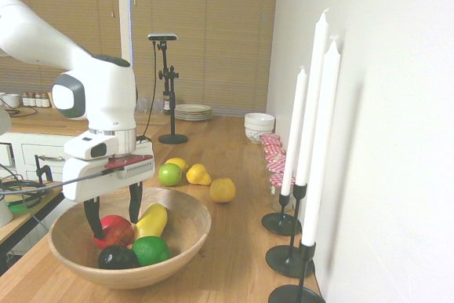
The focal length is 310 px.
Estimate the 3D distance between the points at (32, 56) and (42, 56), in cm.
2.0
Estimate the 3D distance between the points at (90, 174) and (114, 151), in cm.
5.9
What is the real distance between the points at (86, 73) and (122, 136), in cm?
12.7
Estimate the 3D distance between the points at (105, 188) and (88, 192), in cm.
3.6
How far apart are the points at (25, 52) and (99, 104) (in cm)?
27.6
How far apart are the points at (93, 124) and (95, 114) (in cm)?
1.8
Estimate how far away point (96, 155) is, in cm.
53.6
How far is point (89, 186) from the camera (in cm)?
55.4
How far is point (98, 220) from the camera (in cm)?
59.2
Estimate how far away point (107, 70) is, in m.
0.531
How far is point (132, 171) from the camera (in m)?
0.634
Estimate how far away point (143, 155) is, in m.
0.655
